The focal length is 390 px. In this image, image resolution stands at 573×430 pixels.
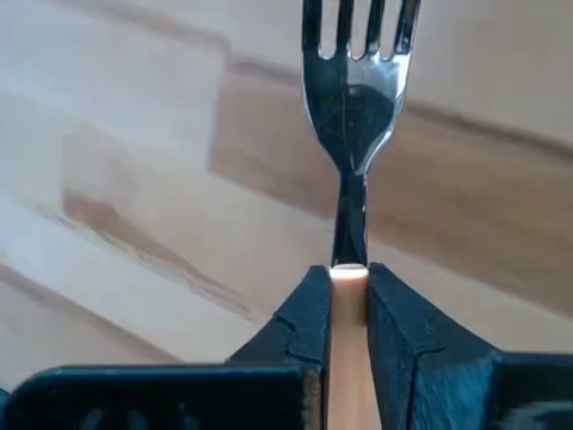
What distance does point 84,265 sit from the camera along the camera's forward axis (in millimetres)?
180

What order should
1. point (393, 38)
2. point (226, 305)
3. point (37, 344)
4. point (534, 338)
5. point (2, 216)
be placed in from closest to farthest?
point (393, 38) → point (534, 338) → point (226, 305) → point (2, 216) → point (37, 344)

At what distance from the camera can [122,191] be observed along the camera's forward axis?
0.16m

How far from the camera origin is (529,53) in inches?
3.63

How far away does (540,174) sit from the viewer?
0.10 metres

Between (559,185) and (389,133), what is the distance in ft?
0.17

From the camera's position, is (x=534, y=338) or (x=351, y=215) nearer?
(x=351, y=215)

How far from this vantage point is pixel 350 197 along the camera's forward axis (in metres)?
0.09

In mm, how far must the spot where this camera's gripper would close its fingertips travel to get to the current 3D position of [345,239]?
19

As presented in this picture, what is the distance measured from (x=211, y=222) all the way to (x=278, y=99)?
5.2cm

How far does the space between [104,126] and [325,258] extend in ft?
0.32

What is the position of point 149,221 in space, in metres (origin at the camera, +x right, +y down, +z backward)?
(-0.054, 0.003, -0.156)

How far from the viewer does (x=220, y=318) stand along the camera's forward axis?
0.16 metres

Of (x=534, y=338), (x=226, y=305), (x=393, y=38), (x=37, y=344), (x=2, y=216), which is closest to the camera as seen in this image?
(x=393, y=38)

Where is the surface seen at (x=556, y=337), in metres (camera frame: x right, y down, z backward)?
(0.082, 0.037, -0.112)

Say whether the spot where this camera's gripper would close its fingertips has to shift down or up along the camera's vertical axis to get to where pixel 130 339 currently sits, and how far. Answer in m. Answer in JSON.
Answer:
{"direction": "down", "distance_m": 0.040}

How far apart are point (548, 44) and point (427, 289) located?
0.07 meters

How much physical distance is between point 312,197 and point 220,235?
0.04 m

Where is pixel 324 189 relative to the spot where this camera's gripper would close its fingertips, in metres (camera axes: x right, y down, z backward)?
(-0.004, -0.027, -0.016)

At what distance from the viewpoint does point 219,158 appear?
5.29 inches

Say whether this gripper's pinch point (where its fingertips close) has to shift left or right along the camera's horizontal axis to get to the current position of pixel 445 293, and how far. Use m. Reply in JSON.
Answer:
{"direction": "right", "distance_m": 0.034}

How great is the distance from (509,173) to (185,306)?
0.13m

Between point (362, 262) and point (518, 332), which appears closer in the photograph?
point (362, 262)

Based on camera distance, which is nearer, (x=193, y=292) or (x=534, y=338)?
(x=534, y=338)

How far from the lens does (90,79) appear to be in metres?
0.14

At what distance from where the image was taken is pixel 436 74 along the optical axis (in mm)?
102

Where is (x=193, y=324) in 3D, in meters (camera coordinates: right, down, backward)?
(-0.039, 0.046, -0.166)
